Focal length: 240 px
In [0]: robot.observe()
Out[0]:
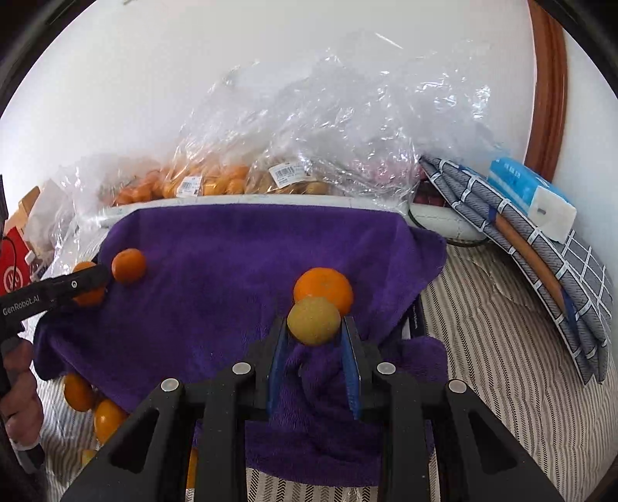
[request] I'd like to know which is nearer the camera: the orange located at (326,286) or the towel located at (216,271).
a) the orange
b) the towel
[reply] a
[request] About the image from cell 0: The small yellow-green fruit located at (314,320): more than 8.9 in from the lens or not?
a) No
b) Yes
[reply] a
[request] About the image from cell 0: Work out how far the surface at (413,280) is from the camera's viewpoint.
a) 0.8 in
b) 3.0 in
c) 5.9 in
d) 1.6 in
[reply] c
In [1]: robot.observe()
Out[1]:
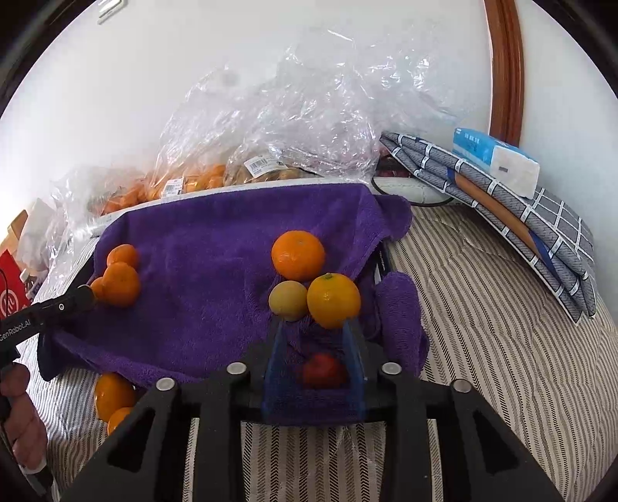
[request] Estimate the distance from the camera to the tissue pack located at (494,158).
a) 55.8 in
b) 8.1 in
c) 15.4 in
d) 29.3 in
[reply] b
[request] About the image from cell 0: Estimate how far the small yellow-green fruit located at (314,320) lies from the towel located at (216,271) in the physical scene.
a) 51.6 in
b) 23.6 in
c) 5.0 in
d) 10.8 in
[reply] c
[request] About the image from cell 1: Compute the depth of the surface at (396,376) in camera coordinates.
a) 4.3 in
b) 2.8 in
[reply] b
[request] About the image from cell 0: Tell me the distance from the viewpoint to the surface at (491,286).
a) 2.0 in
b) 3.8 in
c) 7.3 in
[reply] c
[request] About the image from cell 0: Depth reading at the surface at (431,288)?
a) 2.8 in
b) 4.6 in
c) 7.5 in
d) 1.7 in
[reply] c
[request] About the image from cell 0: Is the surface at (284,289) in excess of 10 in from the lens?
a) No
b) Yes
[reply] a
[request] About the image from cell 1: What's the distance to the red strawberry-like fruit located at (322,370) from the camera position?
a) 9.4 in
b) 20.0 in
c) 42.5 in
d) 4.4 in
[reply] d
